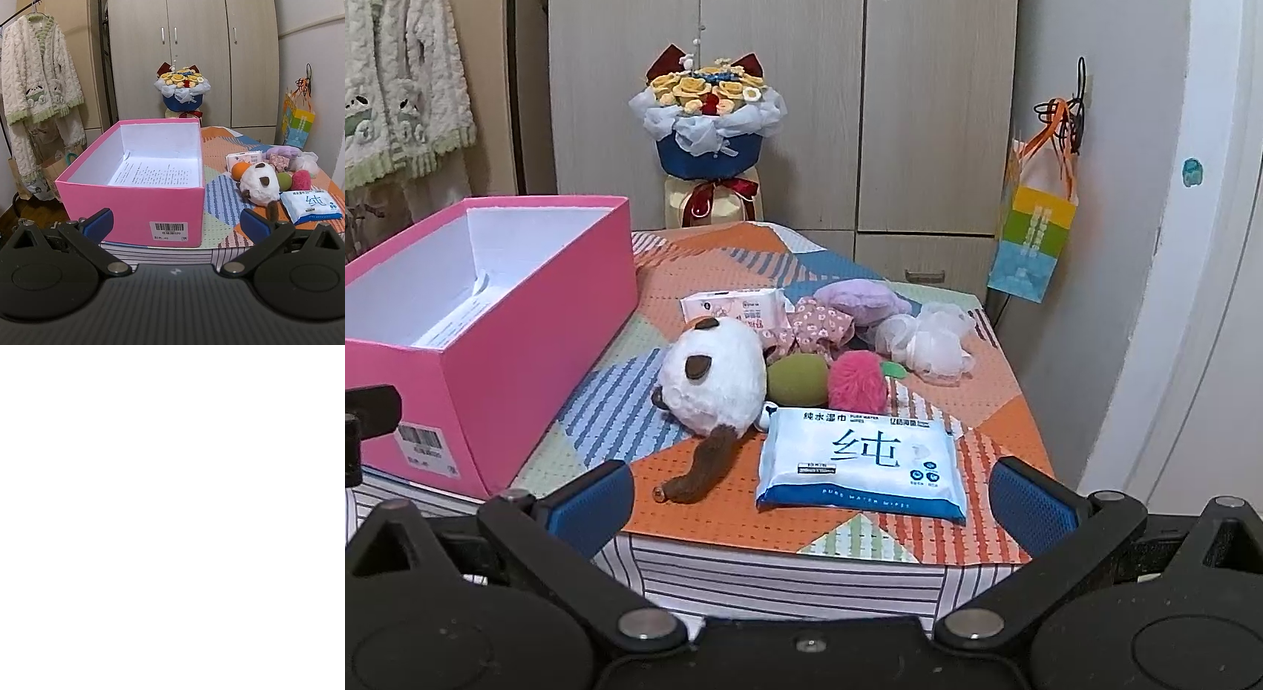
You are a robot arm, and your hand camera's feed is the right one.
Query: I'm wondering whether the pink pompom near [859, 382] is less wide than 0.08 meters. (yes/no)
Result: yes
Query: What distance separates the flower bouquet near [708, 112] from the camera? Round it.
Result: 0.88 meters
Query: what depth is the blue wipes pack near [862, 461] at
Round it.
Result: 0.32 meters
